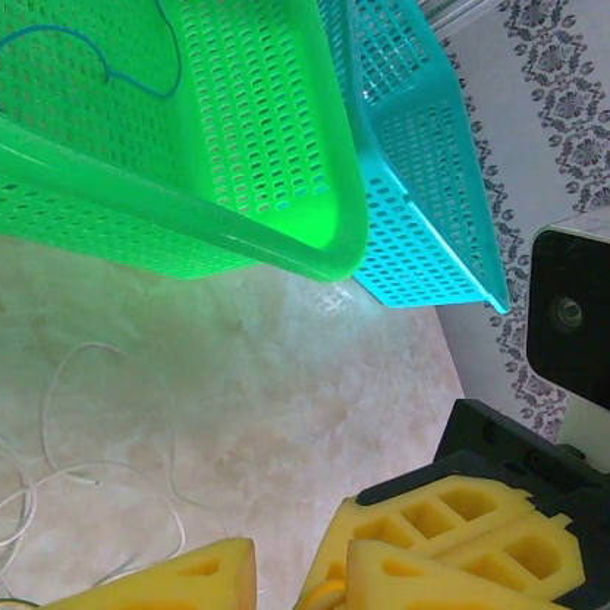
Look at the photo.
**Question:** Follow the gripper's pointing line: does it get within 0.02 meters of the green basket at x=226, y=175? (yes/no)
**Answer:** No.

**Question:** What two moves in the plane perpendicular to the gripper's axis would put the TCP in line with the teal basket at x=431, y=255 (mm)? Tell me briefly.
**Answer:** It's 101 millimeters to the right and 54 millimeters down.

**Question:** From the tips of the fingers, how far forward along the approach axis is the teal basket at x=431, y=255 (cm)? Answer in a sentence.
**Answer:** Along where the gripper points, the separation between its tips and the teal basket at x=431, y=255 is 36.6 centimeters.

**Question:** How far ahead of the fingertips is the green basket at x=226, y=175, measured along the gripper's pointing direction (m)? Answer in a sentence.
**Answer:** To be level with the green basket at x=226, y=175, the gripper must still advance 0.292 meters.

